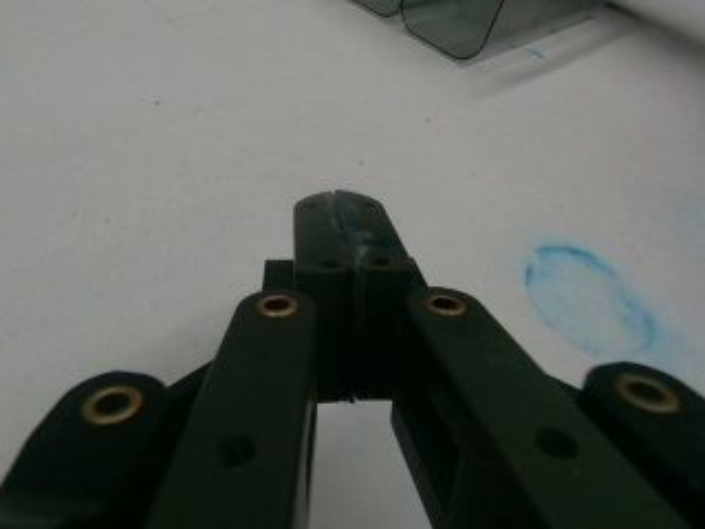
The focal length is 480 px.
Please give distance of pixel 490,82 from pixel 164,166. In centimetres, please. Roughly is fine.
Approx. 20 cm

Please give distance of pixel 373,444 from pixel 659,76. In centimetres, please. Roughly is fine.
Approx. 34 cm

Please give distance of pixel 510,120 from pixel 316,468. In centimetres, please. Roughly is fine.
Approx. 21 cm

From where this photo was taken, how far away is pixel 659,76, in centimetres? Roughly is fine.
Approx. 34 cm

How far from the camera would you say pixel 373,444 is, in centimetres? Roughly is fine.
Approx. 12 cm

